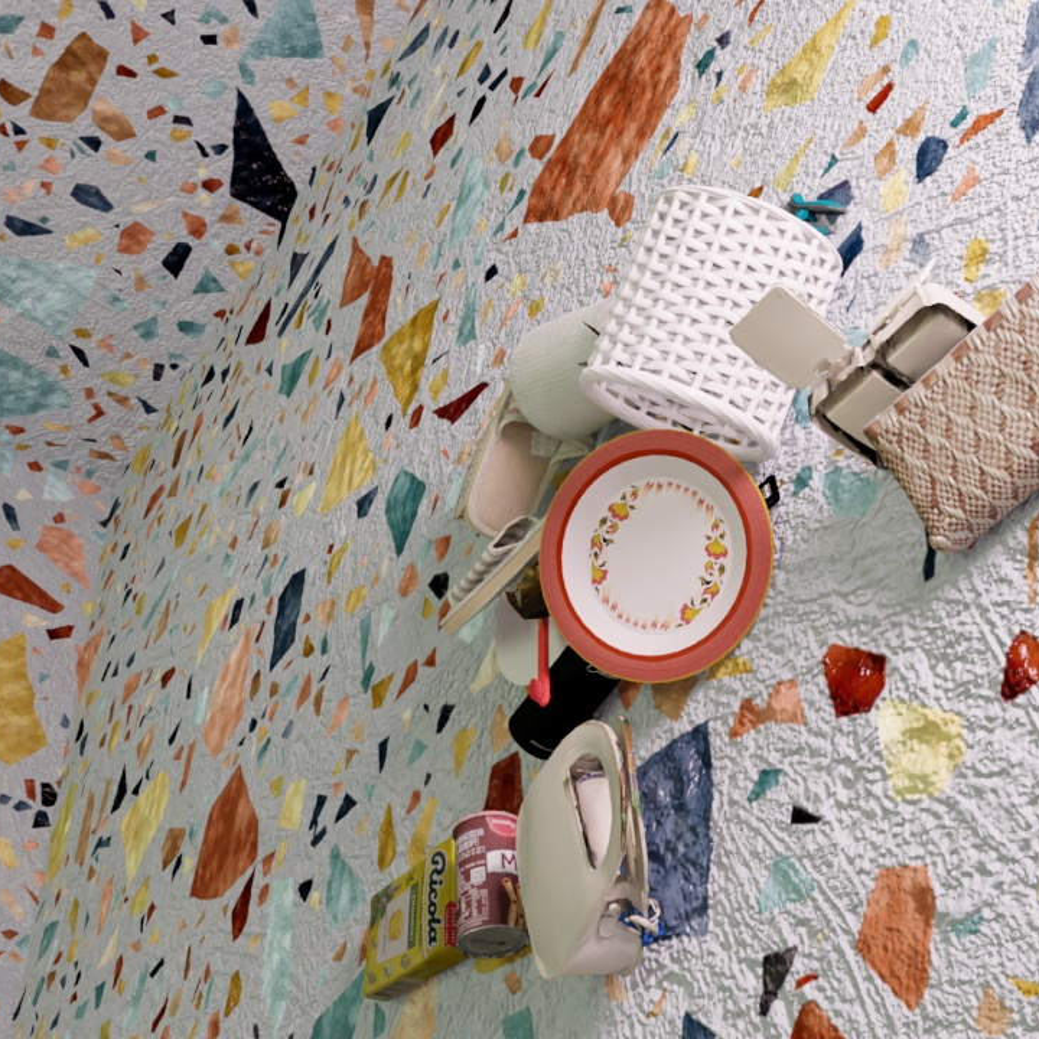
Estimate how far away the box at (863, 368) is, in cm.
102.8
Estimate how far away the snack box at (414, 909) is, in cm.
138.3
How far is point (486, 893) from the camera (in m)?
1.235
